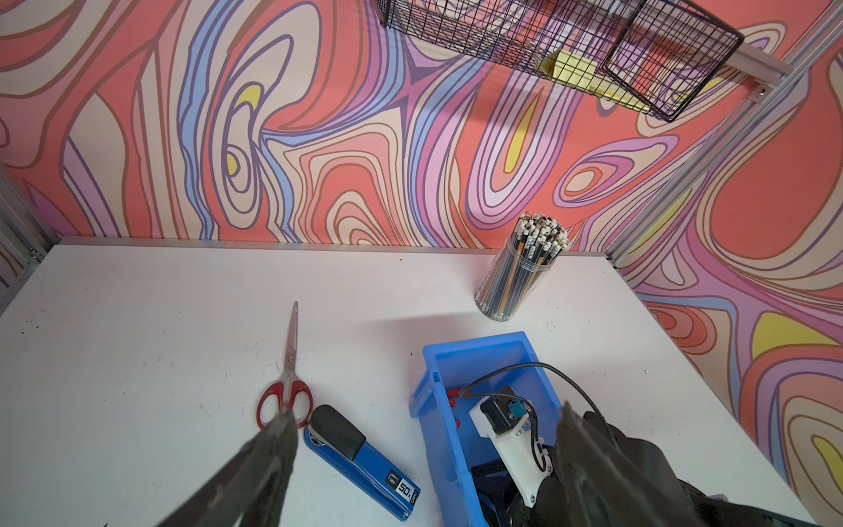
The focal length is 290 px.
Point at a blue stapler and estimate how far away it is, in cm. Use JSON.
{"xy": [335, 438], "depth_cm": 31.5}
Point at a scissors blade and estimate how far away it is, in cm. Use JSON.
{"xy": [294, 317], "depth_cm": 45.5}
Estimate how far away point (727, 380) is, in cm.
62.2
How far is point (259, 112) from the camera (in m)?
0.412
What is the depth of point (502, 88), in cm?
47.3
